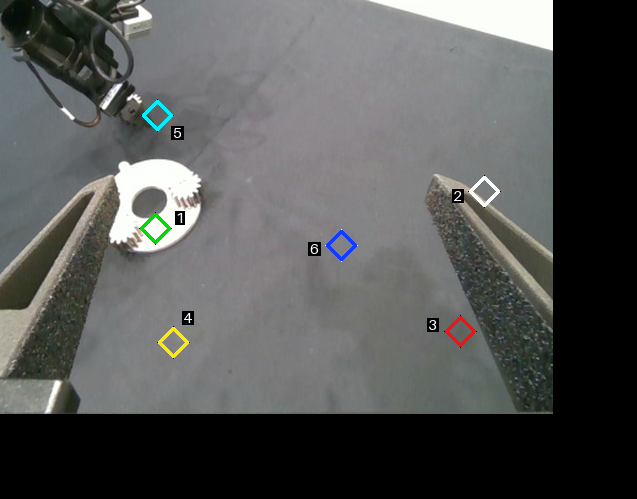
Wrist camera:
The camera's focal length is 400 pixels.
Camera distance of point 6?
approximately 484 mm

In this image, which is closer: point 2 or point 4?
point 4

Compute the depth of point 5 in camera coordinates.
approximately 595 mm

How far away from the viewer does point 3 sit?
approximately 434 mm

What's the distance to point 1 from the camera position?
approximately 492 mm

